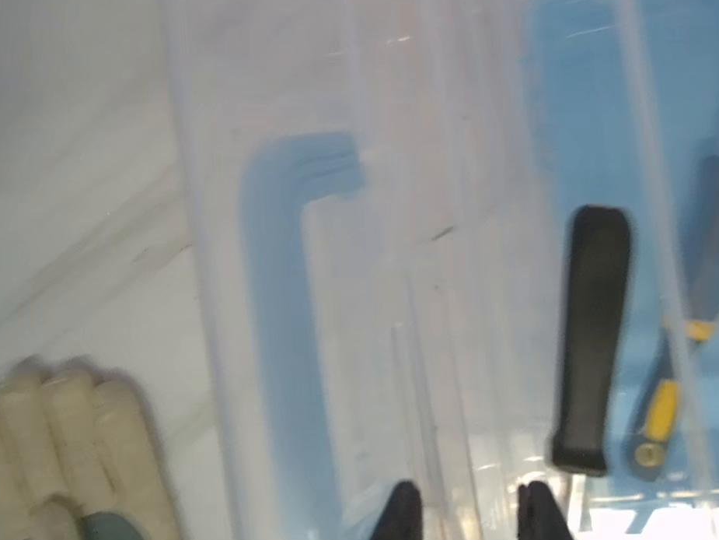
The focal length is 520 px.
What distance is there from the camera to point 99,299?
1.354ft

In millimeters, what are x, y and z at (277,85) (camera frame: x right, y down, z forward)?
(-50, -113, 351)

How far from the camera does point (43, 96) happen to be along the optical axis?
0.422 meters

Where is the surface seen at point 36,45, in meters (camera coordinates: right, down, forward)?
(-0.223, -0.153, 0.422)

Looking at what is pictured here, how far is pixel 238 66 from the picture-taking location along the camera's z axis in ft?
1.187

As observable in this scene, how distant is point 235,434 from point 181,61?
234 millimetres

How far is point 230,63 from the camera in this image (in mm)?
364

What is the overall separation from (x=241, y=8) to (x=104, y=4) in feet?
0.346

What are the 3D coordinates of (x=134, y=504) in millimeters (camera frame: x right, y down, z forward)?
(-137, 137, 393)

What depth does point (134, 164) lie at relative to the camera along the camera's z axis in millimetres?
396

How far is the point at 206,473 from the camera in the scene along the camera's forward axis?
0.388m

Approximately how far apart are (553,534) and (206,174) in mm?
338

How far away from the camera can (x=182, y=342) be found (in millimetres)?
390

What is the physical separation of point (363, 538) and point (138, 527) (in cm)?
16.0

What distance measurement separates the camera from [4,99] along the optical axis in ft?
1.430

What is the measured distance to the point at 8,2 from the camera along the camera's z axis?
1.410 feet

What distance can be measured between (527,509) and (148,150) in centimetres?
36.5
